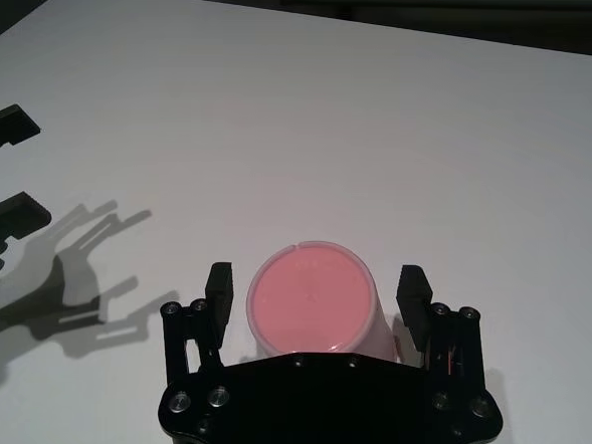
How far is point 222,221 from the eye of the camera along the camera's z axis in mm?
293

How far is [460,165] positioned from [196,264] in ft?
0.65

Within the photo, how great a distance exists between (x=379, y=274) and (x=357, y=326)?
0.339 ft

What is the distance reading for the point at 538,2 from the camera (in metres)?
0.56

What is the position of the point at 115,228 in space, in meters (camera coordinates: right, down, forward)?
(-0.143, 0.005, 0.309)

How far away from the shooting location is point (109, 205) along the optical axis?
0.32 meters

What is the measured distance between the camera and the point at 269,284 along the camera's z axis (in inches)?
6.46

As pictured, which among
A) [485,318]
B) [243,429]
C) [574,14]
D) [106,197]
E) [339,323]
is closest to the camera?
[243,429]

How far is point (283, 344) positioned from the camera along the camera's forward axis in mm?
149

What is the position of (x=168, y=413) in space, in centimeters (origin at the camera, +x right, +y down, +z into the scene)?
(-3.4, 5.1, 10.4)

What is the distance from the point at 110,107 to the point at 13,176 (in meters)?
0.11

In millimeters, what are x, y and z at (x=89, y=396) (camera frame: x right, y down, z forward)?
(-126, 107, 238)

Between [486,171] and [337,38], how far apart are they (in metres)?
0.20

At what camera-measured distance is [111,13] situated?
51.0 cm

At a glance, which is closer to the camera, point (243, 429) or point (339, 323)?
point (243, 429)

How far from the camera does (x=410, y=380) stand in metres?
0.12

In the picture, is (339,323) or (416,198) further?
(416,198)

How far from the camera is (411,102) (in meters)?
0.32

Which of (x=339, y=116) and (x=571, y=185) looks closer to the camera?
(x=571, y=185)

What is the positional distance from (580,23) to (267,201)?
0.67 m

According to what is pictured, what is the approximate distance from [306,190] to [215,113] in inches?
5.15

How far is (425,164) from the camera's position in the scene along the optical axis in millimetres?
286

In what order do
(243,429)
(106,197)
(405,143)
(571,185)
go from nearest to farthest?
(243,429) < (571,185) < (405,143) < (106,197)
